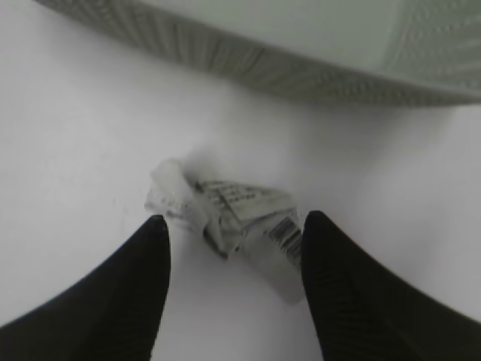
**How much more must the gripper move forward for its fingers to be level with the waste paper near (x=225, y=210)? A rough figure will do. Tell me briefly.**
Around 32 mm to go.

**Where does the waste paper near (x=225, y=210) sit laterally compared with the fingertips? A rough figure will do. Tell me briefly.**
Around 5 mm left.

